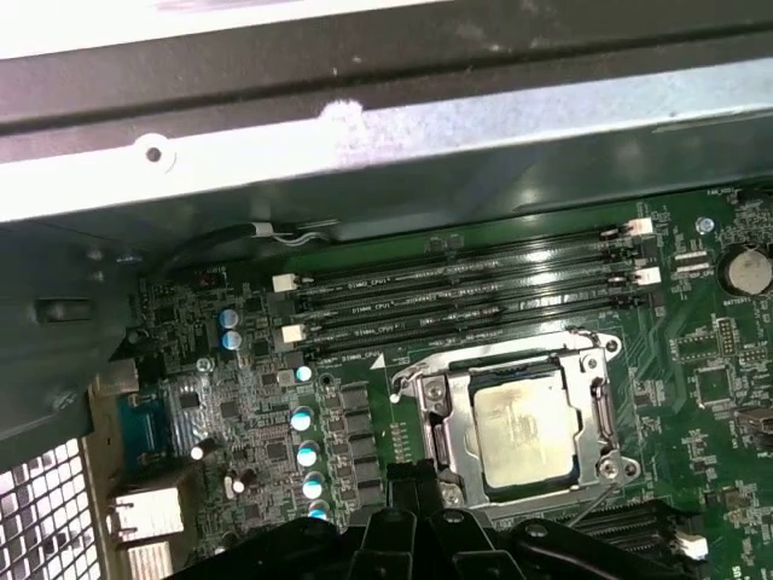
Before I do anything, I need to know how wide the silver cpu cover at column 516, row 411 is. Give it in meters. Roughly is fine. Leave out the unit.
0.08
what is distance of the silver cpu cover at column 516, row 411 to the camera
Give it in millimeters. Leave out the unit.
201
